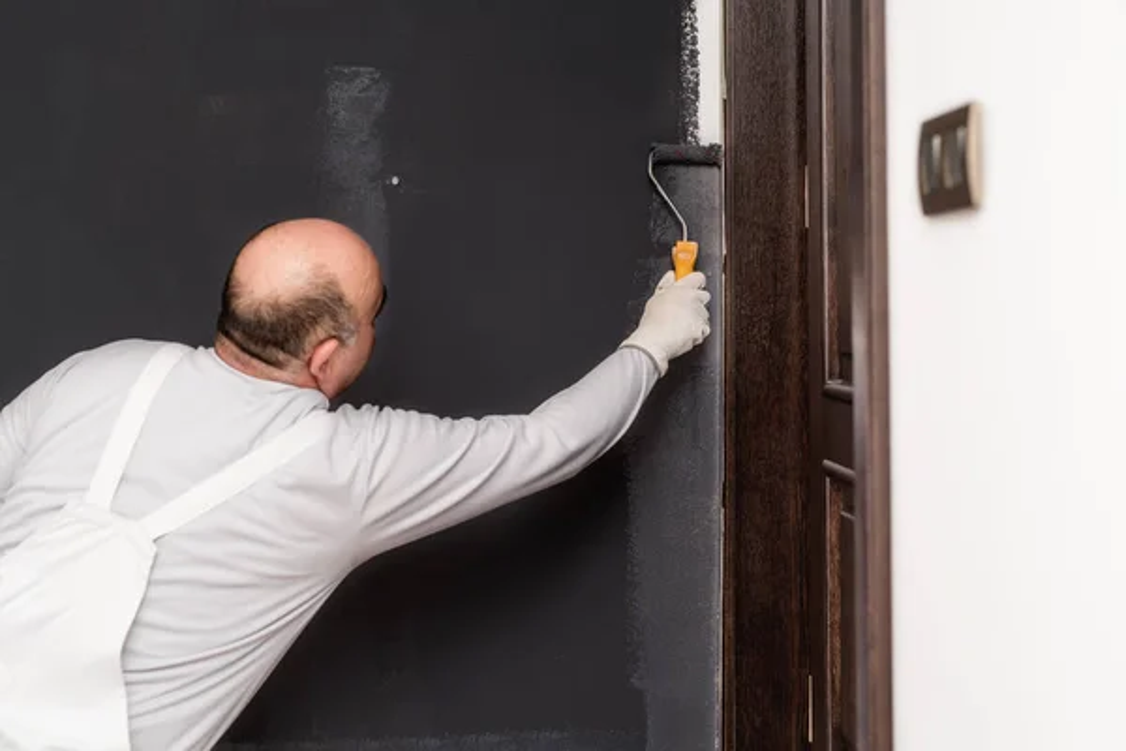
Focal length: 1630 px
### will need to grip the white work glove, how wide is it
roughly 0.11 m

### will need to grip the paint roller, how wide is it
roughly 0.09 m

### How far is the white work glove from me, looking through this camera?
The depth is 1.92 m.

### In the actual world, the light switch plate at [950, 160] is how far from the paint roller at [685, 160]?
About 0.68 m apart.

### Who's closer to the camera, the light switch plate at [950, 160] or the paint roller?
It's the light switch plate.

